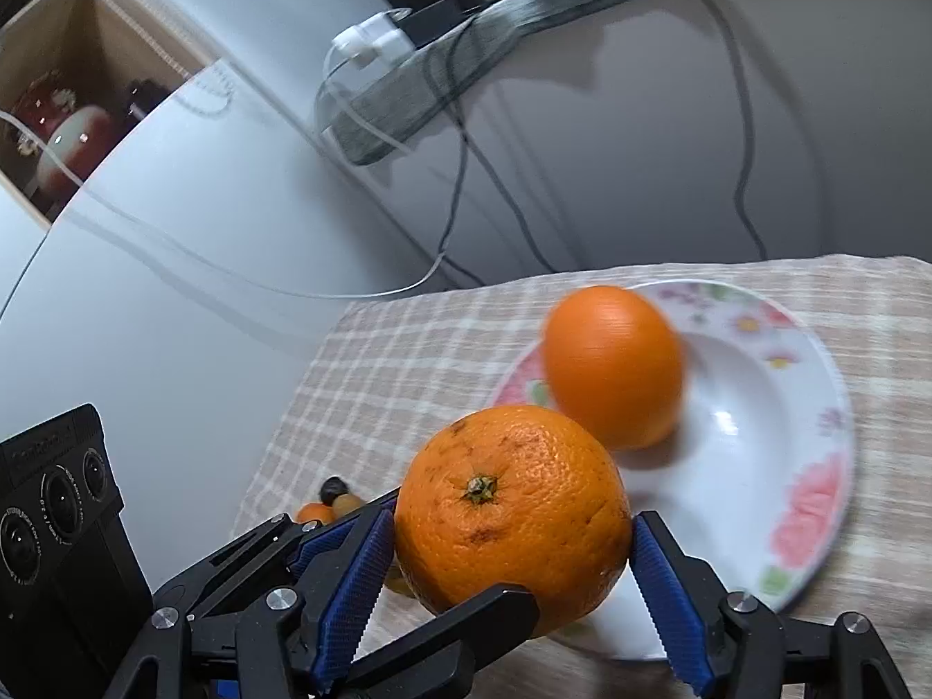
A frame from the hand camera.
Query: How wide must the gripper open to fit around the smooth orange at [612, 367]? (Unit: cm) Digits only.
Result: 6.0
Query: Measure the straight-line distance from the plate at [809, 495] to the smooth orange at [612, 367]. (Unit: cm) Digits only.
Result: 9.4
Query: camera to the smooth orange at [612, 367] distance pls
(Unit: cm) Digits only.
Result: 16.3
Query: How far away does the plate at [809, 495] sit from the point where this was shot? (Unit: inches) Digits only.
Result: 5.0
